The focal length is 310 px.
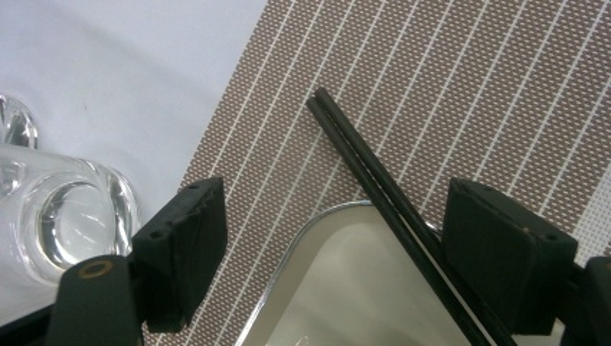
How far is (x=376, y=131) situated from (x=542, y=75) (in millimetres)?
65

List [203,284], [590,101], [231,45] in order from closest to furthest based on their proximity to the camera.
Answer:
[203,284], [590,101], [231,45]

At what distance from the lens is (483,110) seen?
122mm

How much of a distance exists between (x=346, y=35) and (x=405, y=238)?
0.292ft

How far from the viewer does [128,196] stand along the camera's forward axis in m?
0.15

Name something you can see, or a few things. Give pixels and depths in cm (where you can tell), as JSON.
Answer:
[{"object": "black chopsticks", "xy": [375, 179], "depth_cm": 12.7}, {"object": "glass", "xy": [64, 216]}, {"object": "striped placemat", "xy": [463, 94], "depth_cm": 12.4}]

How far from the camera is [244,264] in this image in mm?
139

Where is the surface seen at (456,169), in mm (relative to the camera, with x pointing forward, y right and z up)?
(123, 59, 1)

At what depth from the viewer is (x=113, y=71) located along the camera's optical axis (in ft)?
0.53

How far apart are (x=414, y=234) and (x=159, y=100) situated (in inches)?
5.26

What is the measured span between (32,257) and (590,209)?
0.25m

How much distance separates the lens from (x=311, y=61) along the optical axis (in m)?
0.14

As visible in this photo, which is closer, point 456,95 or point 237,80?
point 456,95

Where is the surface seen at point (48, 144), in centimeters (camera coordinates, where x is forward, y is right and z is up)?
(16.9, -13.9, 1.5)

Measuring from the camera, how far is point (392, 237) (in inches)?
4.88

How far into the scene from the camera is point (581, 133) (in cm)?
11.4

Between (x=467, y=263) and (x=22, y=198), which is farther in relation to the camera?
(x=22, y=198)

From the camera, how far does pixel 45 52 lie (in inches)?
6.83
